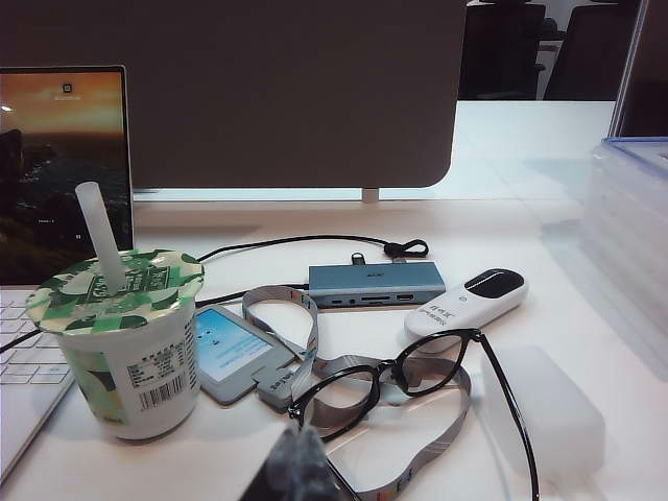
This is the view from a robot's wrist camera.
[request] To approach the white laptop from its side facing away from the gripper, should you come in from the right or left, in the camera's view? Return JSON.
[reply] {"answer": "left"}
[request] Say the paper cup is blown rightward. Does it drift toward the middle or the edge of the image? Return JSON.
[reply] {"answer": "the middle"}
